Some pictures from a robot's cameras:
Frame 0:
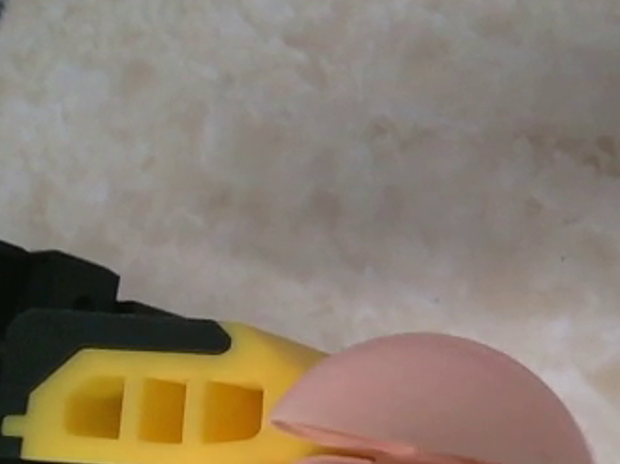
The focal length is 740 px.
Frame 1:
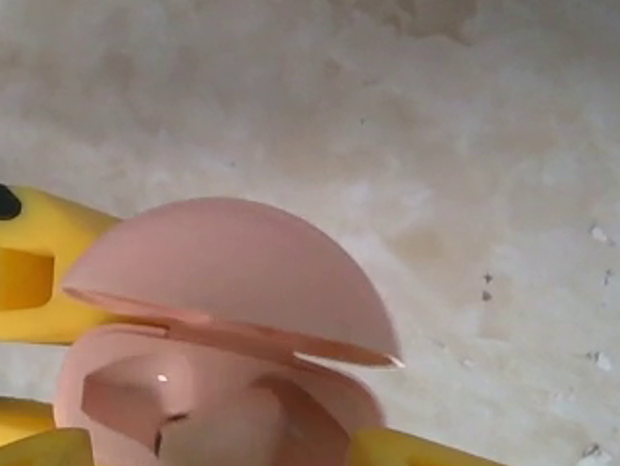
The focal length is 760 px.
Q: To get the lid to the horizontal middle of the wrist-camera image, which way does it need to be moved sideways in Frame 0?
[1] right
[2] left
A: 2
